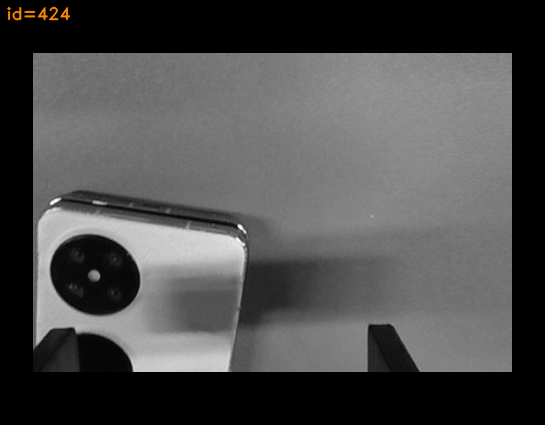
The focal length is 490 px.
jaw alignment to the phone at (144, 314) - Left: 2.9 cm / up: 0.1 cm
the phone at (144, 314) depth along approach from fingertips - 1.3 cm
